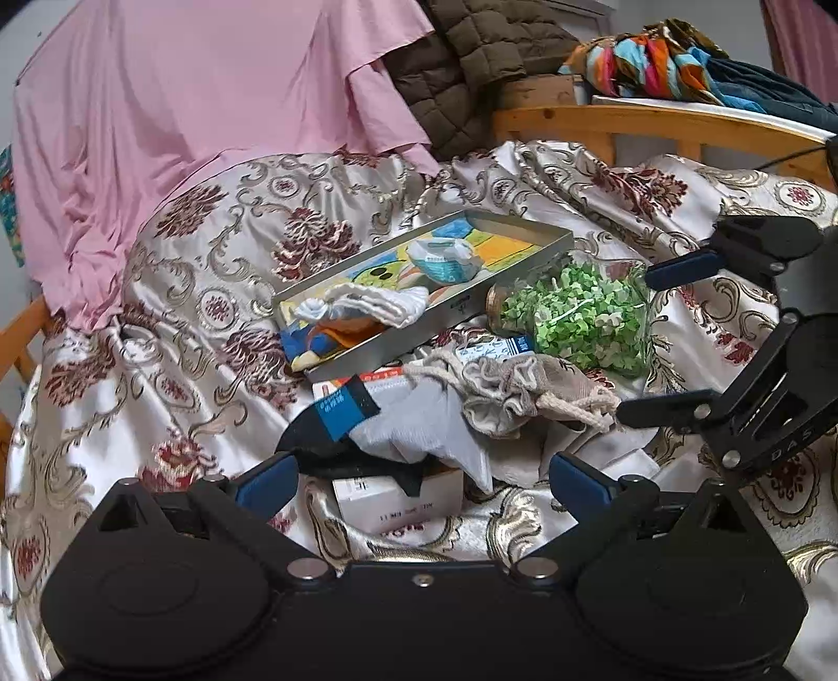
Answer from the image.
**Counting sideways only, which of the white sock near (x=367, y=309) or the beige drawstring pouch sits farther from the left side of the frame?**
the beige drawstring pouch

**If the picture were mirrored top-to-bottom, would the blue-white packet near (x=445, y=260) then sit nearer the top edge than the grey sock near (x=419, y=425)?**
no

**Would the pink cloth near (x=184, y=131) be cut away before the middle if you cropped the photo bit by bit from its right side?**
no

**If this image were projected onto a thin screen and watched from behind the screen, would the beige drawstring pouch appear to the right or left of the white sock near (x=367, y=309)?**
left

